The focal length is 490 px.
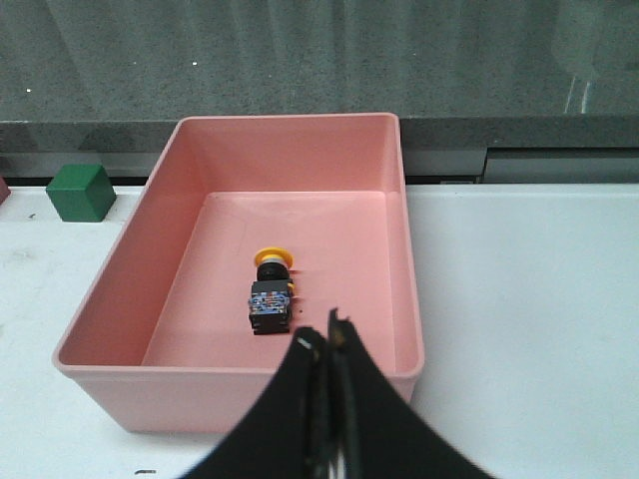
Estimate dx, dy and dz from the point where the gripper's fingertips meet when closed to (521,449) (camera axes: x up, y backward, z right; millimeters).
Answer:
(-129, -243, 146)

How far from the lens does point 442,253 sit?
509mm

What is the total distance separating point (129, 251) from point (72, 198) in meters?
0.19

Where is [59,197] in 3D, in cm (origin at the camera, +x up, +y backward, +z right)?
(3.5, -55.8, -28.9)

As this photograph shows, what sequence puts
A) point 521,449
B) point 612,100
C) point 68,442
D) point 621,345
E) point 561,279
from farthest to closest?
point 612,100 > point 561,279 > point 621,345 > point 68,442 > point 521,449

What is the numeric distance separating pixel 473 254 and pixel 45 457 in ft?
1.36

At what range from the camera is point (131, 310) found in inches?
16.34

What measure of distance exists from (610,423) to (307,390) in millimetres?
380

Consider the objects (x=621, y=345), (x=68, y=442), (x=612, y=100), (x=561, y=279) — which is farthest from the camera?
(x=612, y=100)

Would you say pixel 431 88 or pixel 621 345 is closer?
pixel 621 345

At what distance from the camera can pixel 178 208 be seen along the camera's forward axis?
1.697 ft

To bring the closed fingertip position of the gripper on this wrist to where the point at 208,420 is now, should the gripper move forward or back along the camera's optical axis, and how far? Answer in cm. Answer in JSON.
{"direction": "forward", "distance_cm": 24.5}

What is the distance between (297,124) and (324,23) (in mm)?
288

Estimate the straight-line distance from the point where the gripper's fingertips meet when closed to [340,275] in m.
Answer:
0.38

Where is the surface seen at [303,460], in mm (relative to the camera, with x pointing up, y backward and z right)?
(-31, -65, -2)

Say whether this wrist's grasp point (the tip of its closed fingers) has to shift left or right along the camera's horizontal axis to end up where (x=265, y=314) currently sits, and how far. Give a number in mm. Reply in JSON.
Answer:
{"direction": "left", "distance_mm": 47}

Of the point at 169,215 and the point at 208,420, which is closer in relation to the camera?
the point at 208,420

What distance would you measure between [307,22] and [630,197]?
0.50 meters

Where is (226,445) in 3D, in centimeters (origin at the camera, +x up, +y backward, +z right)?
(-3.1, -6.9, -1.3)

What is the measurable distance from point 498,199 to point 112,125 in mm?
451

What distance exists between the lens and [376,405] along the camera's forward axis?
0.08 meters

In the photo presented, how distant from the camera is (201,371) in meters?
0.31

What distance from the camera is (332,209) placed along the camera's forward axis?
1.861 feet

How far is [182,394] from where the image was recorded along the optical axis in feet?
1.09

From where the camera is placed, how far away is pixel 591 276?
47.4 cm

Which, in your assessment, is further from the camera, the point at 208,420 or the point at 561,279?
the point at 561,279

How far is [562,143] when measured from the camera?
21.05 inches
